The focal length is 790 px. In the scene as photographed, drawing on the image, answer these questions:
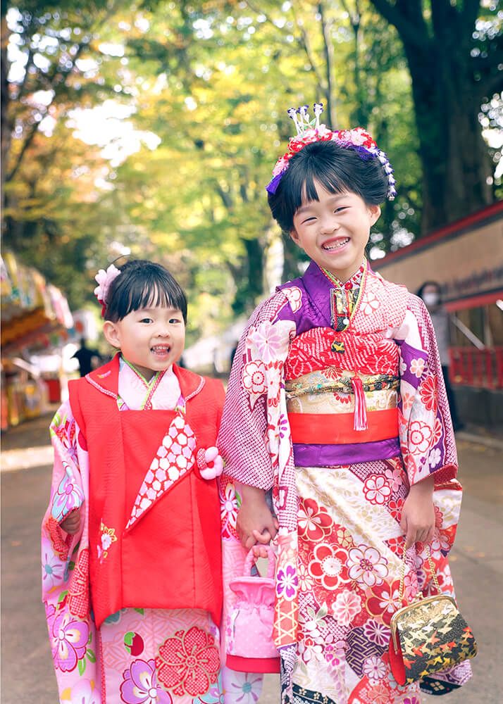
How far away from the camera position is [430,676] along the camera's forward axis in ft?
7.95

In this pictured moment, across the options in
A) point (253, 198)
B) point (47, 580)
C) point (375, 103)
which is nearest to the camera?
point (47, 580)

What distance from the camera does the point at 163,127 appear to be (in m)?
16.6

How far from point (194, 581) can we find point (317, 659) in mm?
466

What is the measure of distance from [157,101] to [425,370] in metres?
15.4

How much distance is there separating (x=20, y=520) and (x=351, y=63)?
12.8m

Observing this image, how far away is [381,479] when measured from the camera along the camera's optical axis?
231cm

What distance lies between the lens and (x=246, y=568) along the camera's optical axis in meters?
2.44

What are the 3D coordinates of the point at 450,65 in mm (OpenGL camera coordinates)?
(2831, 4074, -11281)

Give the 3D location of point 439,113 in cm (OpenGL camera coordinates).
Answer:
(277, 351, -1169)

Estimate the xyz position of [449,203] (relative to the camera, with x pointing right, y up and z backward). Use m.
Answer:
(3.00, 2.25, -11.98)

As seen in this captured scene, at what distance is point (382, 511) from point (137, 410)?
86cm

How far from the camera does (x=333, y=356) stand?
2277mm

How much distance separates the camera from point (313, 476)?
228 centimetres

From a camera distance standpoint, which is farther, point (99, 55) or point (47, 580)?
point (99, 55)

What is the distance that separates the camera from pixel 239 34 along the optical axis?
14.6 m

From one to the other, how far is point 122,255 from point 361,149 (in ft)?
3.56

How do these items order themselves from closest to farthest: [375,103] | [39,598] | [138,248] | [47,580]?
[47,580] → [39,598] → [375,103] → [138,248]

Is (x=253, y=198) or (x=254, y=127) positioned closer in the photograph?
(x=254, y=127)

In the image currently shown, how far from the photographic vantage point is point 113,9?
11.9m

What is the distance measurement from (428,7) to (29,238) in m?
11.2

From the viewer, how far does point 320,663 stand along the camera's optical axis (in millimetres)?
2232

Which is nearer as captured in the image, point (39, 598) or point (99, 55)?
point (39, 598)
